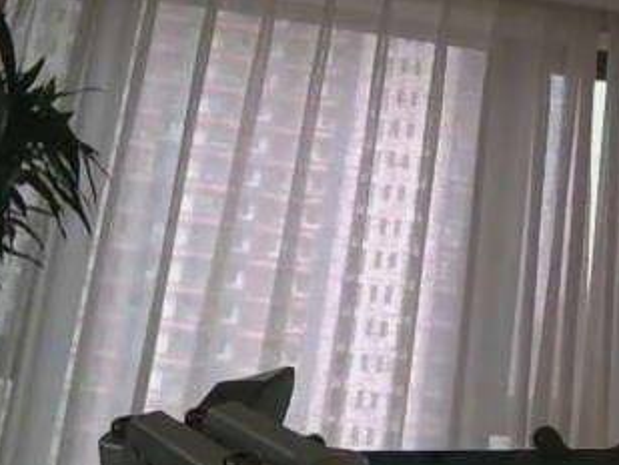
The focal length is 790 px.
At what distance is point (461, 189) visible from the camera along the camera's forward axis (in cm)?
246.0

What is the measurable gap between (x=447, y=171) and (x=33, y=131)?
1.202 metres

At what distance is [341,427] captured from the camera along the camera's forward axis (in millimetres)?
2353

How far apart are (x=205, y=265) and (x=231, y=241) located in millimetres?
104

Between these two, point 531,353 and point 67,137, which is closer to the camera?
point 67,137

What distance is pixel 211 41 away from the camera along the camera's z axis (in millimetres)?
2555

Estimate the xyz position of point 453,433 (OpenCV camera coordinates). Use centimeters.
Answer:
(43.1, 59.7, 233.5)

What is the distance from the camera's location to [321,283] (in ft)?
7.964

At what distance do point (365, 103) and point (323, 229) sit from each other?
427 millimetres

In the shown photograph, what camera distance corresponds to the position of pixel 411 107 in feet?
8.215

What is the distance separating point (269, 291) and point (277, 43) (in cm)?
79.1

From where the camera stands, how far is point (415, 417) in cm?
235.8

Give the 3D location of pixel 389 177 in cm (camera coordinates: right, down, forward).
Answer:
(25.5, -17.5, 247.0)

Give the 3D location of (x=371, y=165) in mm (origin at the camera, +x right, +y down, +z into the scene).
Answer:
(199, -213, 2478)

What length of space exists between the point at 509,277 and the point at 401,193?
42.9cm

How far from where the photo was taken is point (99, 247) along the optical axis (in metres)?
2.473

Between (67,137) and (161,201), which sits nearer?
(67,137)

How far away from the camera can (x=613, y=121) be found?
2.503 metres

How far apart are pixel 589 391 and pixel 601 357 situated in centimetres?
11.2

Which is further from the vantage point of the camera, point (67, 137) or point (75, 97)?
point (75, 97)

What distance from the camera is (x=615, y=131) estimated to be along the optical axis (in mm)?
2496
